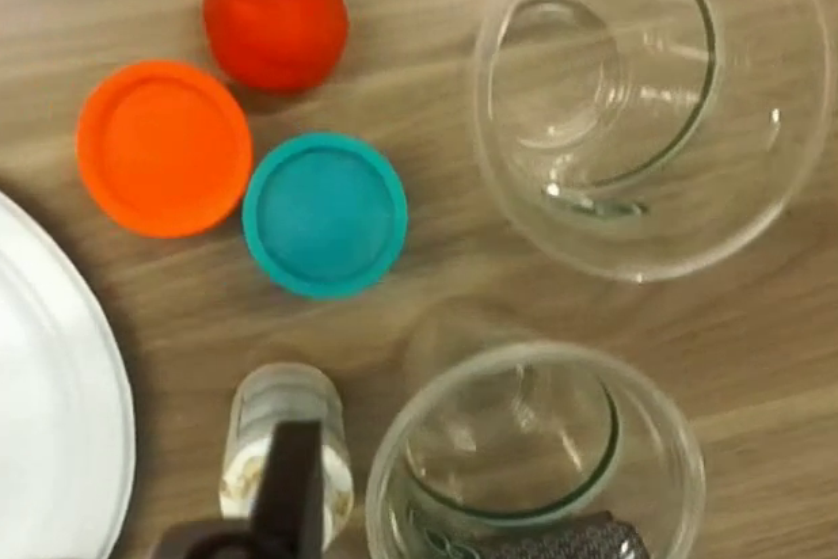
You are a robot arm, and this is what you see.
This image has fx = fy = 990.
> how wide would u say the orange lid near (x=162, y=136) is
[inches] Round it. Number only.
2
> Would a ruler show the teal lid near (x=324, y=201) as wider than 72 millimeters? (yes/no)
No.
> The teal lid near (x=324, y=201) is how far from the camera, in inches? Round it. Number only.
12
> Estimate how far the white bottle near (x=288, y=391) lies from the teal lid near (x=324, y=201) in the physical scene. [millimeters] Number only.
71
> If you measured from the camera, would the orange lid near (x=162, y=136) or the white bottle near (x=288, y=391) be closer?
orange lid
